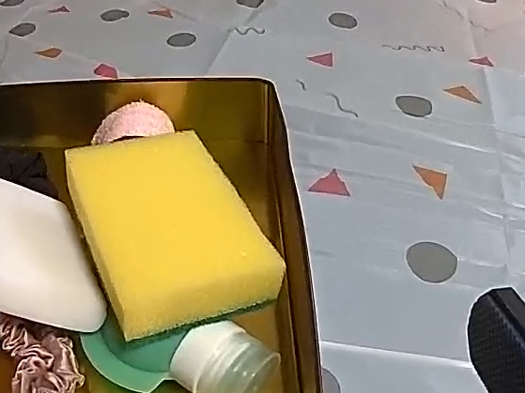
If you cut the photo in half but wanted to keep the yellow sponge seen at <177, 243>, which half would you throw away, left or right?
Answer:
right
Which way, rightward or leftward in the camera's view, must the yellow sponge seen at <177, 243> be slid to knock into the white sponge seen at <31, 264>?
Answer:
leftward
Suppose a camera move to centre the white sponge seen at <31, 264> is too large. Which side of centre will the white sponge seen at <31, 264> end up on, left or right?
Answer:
right
